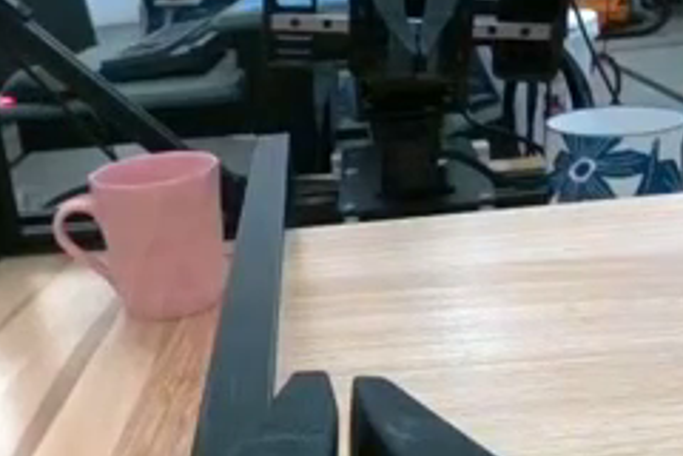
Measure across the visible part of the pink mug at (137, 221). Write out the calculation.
True size ≈ 11.9 cm
Edge pixels: (133, 155), (144, 317)
Size in pixels = √((144 - 133)² + (317 - 155)²) = 162 px
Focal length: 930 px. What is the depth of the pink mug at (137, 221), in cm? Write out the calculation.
Depth = focal length · true size / size in pixels = 930 · 11.9 / 162 = 68.3 cm
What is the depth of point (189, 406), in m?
0.549
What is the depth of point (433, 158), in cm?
75.9
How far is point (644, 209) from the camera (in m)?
0.314
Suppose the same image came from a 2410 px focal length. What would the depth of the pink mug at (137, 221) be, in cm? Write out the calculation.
Depth = focal length · true size / size in pixels = 2410 · 11.9 / 162 = 177.0 cm
